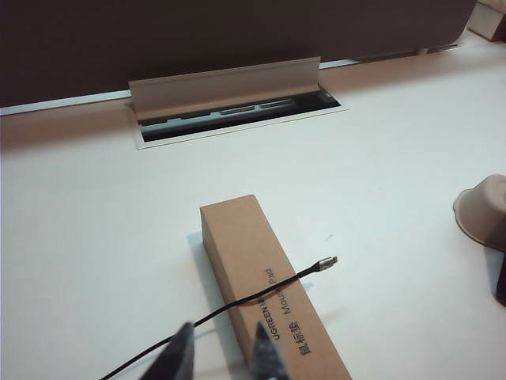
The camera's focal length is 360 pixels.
Q1. Estimate the distance between the fingertips and the cardboard box at [268, 294].
(A) 169 mm
(B) 245 mm
(C) 356 mm
(D) 516 mm
A1. (B)

